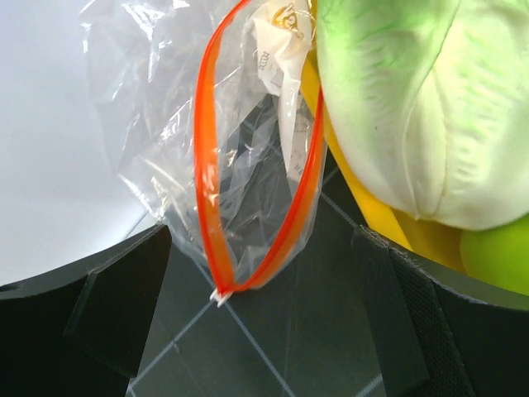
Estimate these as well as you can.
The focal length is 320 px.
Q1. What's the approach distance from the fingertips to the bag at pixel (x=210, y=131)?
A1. 56 millimetres.

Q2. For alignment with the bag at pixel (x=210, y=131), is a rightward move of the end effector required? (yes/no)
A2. No.

